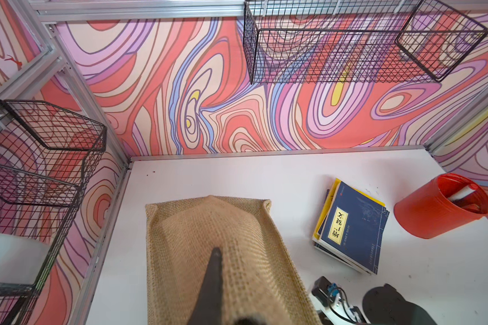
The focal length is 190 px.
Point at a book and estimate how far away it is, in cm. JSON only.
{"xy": [347, 234], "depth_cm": 49.1}
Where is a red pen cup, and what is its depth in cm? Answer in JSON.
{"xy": [427, 214], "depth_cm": 49.1}
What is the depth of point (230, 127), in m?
0.67
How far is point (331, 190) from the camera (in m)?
0.59
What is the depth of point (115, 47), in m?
0.47
